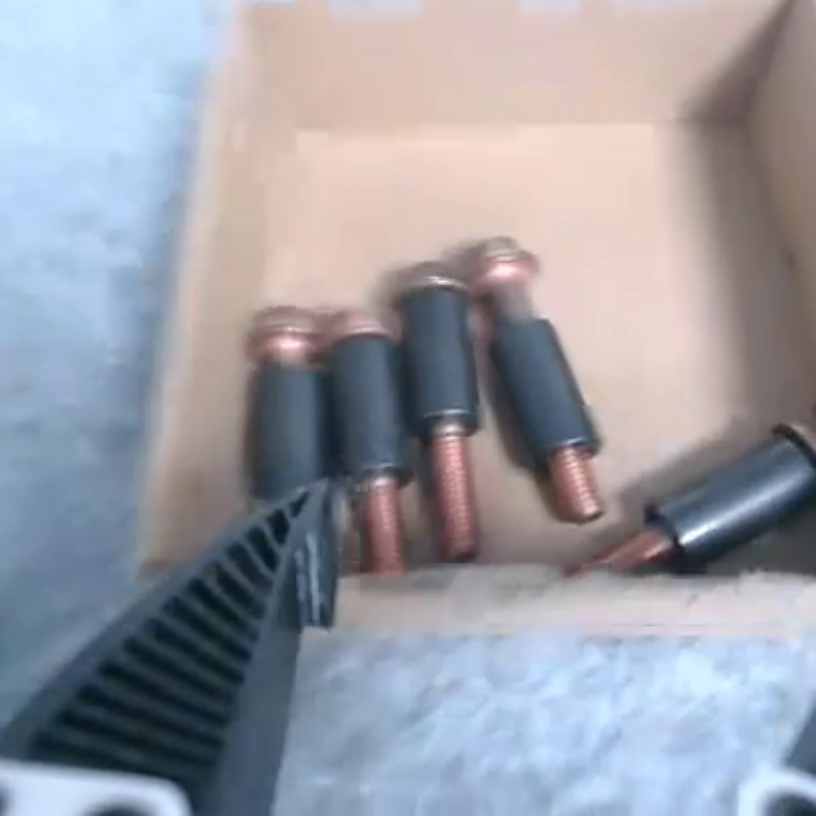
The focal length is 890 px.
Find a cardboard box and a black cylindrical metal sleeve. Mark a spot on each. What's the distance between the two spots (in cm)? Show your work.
Cardboard box: pixel (674, 143), depth ~ 27.0 cm
Black cylindrical metal sleeve: pixel (534, 372), depth ~ 21.5 cm
Difference in the image plane ~ 8.4 cm
Depth difference = 27.0 - 21.5 = 5.5 cm
Distance = sqrt(difference in the image plane**2 + depth difference**2) = sqrt(8.4**2 + 5.5**2) = 10.0 cm
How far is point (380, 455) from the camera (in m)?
0.207
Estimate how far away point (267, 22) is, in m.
0.239
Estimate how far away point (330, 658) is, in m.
0.202
